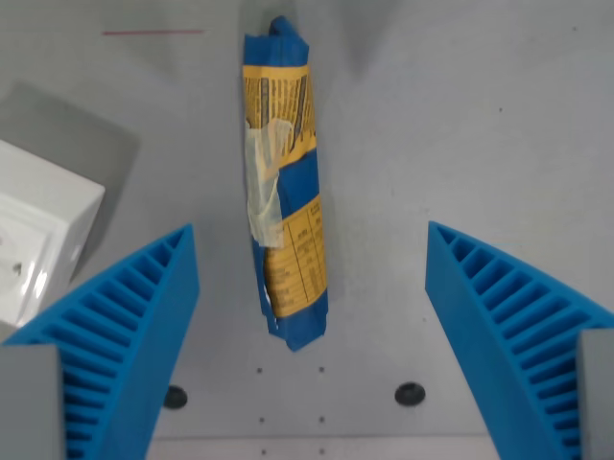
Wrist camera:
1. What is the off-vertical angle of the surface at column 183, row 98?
about 90°
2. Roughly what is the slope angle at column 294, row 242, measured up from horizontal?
about 43°
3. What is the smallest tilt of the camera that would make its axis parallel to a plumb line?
about 23°
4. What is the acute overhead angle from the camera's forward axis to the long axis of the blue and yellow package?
about 5°
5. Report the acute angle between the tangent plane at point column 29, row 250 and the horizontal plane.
about 2°
